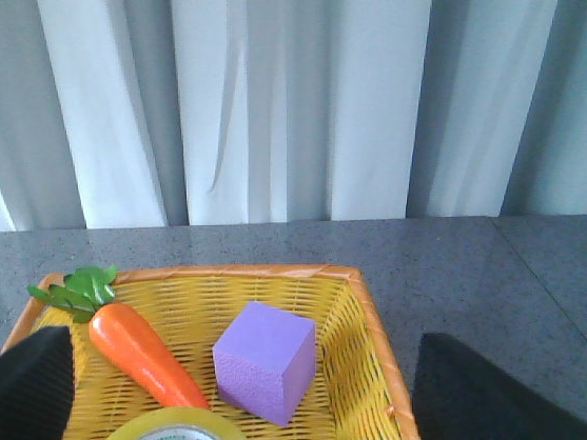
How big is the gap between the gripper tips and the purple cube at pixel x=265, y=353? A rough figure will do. About 28 centimetres from the purple cube at pixel x=265, y=353.
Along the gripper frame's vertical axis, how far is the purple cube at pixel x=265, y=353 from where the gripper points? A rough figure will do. In the gripper's frame, the vertical correction needed to align with the purple cube at pixel x=265, y=353 is 14 centimetres down.
